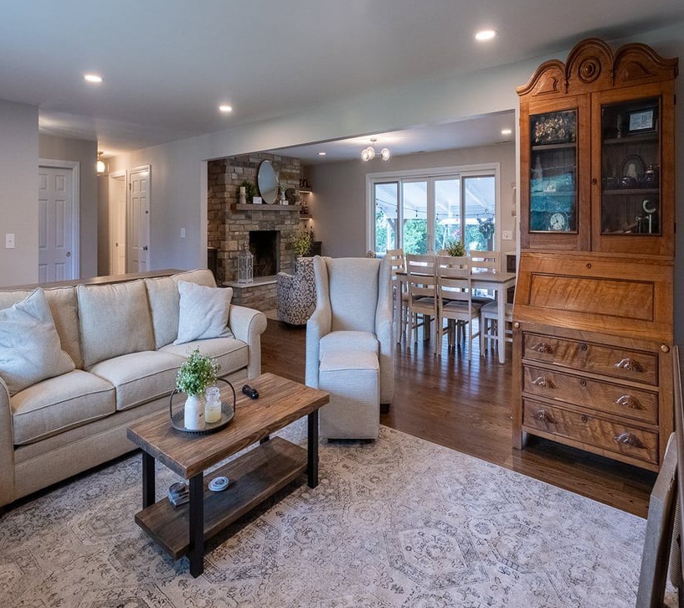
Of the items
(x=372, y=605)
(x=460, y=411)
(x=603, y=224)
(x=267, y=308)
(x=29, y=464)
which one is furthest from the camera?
(x=267, y=308)

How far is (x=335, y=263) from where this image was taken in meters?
3.50

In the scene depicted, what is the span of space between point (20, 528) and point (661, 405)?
10.1ft

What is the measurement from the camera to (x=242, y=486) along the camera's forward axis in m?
2.12

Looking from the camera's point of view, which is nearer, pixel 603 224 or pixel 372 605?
pixel 372 605

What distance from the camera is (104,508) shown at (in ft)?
7.12

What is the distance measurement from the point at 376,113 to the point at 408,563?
337 centimetres

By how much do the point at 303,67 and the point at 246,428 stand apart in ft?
8.37

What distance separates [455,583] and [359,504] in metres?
0.58

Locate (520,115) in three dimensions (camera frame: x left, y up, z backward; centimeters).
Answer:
(-118, 125, -284)

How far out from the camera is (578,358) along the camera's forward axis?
244 centimetres

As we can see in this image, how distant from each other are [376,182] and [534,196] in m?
5.40

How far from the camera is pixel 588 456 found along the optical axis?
265 centimetres

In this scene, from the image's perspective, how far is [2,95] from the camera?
3.75 m

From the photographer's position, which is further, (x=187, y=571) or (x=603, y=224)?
(x=603, y=224)

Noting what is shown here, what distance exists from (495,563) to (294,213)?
21.0 ft

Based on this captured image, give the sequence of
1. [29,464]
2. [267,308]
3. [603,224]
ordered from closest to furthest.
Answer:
1. [29,464]
2. [603,224]
3. [267,308]

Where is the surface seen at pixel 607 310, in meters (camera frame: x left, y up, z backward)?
(-1.47, -0.03, -2.44)

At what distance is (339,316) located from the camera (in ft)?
11.3

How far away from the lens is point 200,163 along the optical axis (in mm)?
5529

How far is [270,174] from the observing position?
22.8 ft

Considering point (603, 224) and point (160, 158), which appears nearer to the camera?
point (603, 224)

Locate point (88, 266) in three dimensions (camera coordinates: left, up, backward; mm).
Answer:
(3296, 498, -5714)
